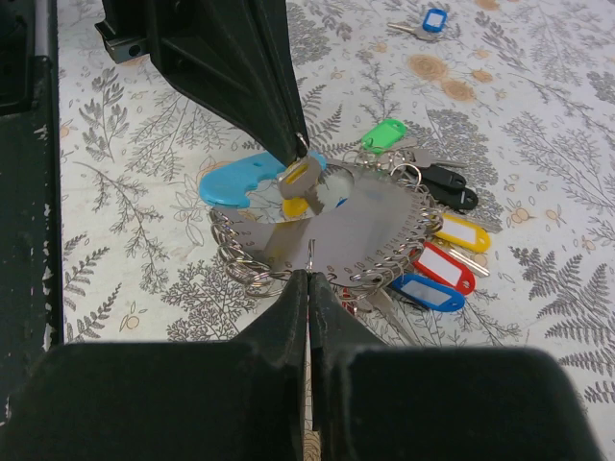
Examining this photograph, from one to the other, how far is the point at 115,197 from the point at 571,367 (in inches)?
12.63

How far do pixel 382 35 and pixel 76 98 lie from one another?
0.299 metres

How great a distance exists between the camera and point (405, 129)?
308mm

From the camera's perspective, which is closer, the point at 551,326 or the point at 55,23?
the point at 551,326

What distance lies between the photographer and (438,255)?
0.839 ft

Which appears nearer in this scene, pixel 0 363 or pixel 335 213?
pixel 335 213

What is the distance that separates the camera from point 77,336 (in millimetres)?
217

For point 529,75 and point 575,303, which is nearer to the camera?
point 575,303

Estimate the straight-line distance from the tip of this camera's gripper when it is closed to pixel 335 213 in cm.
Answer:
4.8

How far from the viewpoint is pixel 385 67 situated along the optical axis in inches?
14.32

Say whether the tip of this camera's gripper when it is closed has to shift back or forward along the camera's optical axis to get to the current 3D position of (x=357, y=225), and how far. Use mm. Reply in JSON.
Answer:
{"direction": "forward", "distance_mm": 34}

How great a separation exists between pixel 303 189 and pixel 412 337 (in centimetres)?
11.8

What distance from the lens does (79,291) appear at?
0.755 ft

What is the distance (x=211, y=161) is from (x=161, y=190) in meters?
0.043

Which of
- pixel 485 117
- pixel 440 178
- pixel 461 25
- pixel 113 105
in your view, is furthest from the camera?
pixel 461 25

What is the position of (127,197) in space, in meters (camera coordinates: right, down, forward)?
(-0.131, -0.027, 0.267)

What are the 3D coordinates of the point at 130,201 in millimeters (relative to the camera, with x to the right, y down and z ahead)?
(-128, -24, 266)

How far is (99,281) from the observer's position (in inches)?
9.21

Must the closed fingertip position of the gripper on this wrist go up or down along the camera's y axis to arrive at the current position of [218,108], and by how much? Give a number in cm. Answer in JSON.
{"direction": "up", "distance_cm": 8.0}

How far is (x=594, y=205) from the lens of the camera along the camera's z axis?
11.68 inches

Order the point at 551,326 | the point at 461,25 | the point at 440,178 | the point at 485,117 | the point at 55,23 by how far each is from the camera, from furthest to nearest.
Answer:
the point at 461,25, the point at 55,23, the point at 485,117, the point at 440,178, the point at 551,326

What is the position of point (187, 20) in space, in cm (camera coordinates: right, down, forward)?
(-5.5, -9.6, 16.6)

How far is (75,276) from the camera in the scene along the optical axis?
0.234 metres

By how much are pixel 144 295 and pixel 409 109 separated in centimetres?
26.5

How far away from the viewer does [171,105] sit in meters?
0.316

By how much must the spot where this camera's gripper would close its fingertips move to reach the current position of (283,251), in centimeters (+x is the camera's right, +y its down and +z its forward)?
(-1.1, -1.1, 1.7)

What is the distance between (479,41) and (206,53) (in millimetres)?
348
